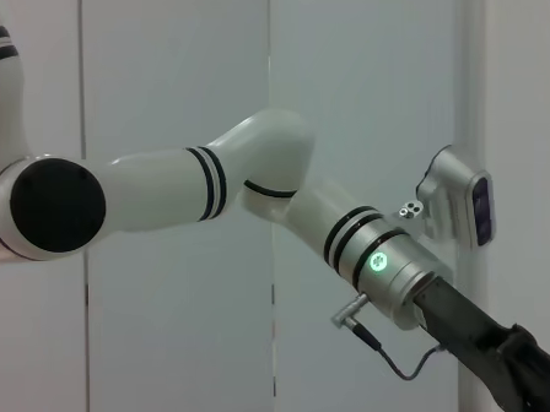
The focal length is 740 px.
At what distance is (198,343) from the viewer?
150.8 centimetres

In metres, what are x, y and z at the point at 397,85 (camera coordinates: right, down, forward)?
(0.251, -0.248, 1.531)

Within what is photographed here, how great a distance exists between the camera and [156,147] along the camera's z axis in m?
1.606

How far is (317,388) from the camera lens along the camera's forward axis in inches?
59.24

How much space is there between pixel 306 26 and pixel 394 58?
0.646ft

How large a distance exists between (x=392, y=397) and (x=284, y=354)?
0.236m

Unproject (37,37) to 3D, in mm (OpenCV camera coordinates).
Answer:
(-500, -355, 1627)

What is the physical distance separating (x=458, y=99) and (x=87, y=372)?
0.924 meters

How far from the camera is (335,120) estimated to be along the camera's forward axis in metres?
1.551

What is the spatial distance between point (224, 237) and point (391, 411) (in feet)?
1.620

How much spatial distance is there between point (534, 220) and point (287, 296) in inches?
21.46

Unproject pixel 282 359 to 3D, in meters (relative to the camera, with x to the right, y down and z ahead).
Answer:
(0.016, 0.317, 1.513)

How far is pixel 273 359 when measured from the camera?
1.510m

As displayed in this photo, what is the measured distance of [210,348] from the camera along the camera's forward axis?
1509 millimetres

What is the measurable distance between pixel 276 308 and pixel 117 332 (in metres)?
0.322

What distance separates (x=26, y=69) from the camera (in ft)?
5.326

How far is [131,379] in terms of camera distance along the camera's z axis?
1.492 metres

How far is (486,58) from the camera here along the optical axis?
1.448 meters
